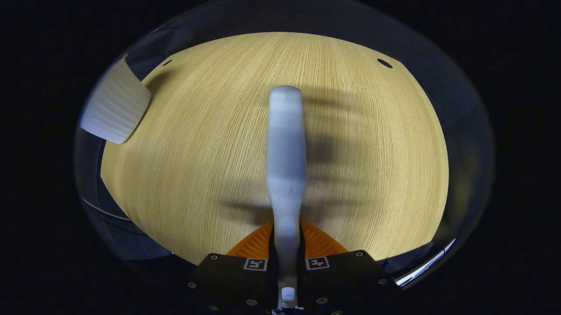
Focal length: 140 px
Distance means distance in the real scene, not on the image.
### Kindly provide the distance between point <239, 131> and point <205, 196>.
4.1 inches

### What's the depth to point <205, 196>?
6.1 inches

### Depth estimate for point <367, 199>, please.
5.8 inches

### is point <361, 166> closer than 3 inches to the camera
nope

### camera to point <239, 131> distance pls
6.7 inches

